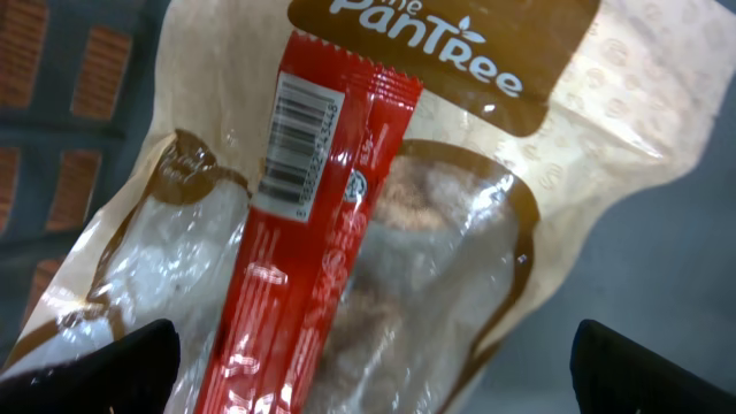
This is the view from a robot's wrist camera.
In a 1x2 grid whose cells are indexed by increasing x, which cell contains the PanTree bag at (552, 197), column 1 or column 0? column 1
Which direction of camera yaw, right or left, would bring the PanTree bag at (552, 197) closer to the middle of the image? right
